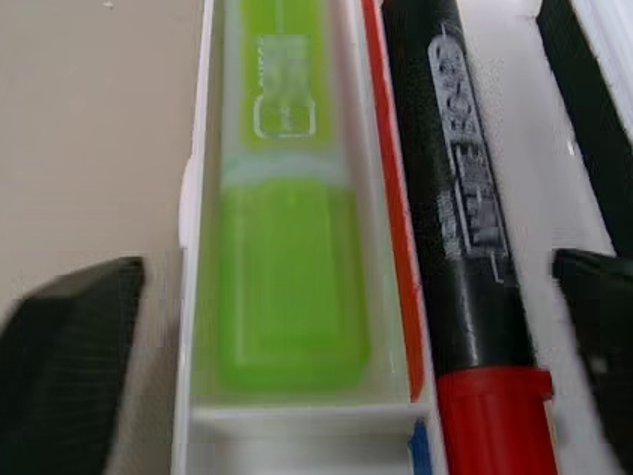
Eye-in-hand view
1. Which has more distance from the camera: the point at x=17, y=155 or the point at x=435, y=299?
The point at x=17, y=155, it's more distant.
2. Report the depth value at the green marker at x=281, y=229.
It's about 11 cm away.
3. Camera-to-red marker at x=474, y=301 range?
Close to 10 cm.
